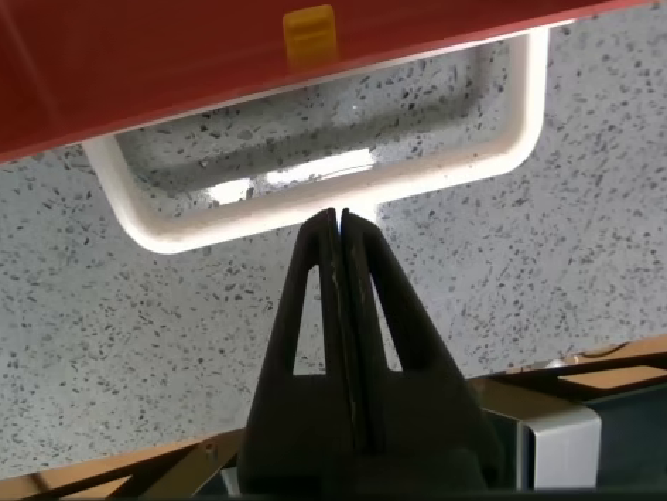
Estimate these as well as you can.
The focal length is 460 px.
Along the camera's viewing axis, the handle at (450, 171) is sixteen centimetres out.
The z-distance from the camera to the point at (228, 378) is twenty-four centimetres.
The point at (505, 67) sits nineteen centimetres from the camera.
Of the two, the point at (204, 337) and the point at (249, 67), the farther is the point at (204, 337).
